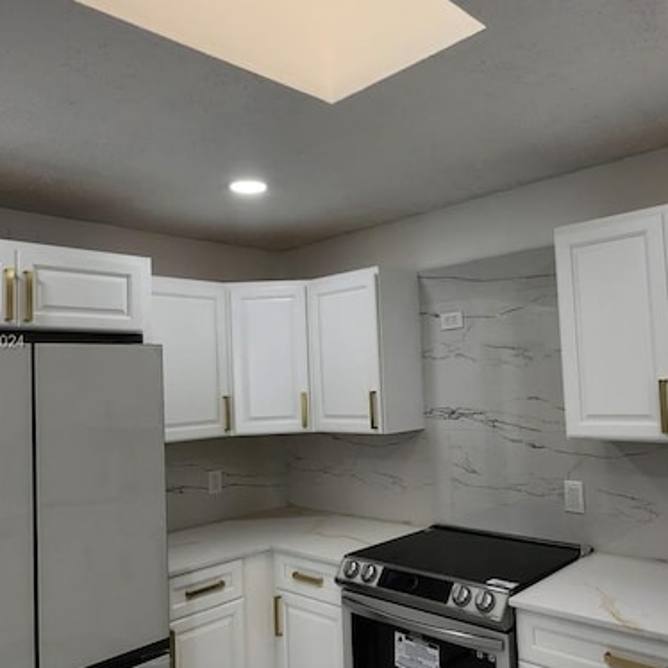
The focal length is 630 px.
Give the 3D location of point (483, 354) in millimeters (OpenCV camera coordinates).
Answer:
(686, 94, 2858)

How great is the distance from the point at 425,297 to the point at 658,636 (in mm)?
1814

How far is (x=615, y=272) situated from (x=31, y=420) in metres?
2.01

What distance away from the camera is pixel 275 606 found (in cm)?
290

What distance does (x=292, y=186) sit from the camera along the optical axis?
8.76 feet

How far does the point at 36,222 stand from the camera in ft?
9.66

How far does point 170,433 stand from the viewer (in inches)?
117

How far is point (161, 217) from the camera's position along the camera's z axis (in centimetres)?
308

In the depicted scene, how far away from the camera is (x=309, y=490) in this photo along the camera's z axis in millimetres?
3704

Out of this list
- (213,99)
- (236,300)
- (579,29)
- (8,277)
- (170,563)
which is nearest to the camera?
(579,29)

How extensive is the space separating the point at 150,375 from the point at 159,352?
9 cm

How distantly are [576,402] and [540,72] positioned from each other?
3.73 feet

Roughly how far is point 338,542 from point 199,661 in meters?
0.75

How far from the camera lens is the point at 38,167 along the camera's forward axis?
93.1 inches

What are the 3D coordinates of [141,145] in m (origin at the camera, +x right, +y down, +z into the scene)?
(-0.64, -0.63, 2.18)

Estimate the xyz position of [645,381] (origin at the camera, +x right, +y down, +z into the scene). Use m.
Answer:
(1.04, 0.16, 2.05)

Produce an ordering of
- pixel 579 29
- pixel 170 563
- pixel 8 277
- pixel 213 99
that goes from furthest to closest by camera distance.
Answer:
pixel 170 563 → pixel 8 277 → pixel 213 99 → pixel 579 29

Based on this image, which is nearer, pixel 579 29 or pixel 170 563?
pixel 579 29

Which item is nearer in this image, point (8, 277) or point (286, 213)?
point (8, 277)

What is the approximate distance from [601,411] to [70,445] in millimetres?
1833

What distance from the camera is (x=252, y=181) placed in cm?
258

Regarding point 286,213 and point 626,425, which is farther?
point 286,213

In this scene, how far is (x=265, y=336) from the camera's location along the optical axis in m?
3.26
